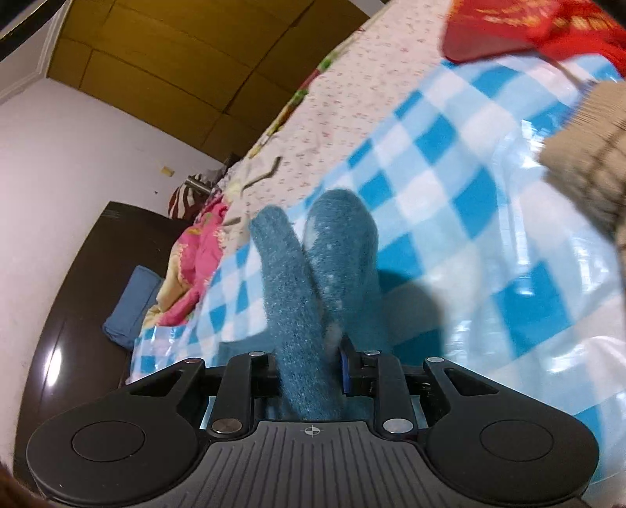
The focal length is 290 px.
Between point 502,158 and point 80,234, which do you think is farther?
point 80,234

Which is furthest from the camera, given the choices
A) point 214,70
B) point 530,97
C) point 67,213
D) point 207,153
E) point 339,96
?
point 207,153

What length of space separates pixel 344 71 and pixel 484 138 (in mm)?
595

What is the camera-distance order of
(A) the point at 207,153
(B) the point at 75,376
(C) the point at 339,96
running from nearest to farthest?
1. (C) the point at 339,96
2. (B) the point at 75,376
3. (A) the point at 207,153

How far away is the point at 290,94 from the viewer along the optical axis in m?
1.812

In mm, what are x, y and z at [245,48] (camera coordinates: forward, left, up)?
(1509, 453, 1498)

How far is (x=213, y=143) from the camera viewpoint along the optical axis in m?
2.090

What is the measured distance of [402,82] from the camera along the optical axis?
405 mm

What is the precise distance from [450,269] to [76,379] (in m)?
1.269

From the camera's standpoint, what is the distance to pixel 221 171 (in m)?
1.695

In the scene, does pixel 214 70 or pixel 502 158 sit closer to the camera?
pixel 502 158

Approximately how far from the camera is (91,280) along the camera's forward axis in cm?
104.7

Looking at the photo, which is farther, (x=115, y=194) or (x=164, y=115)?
(x=164, y=115)

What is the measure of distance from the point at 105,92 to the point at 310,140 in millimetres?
2242

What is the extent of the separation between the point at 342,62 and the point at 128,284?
1.176m

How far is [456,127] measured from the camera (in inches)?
10.25

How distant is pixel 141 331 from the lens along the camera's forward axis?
0.905 metres

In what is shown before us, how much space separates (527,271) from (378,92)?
0.455 meters

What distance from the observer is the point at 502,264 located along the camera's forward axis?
0.188 m

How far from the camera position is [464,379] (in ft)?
0.235

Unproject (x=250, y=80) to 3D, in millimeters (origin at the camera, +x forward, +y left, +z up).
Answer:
(1708, 438, 1341)

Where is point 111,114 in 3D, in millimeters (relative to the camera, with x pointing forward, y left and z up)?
(1644, 1583, 1236)

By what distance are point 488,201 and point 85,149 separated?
2.167 m
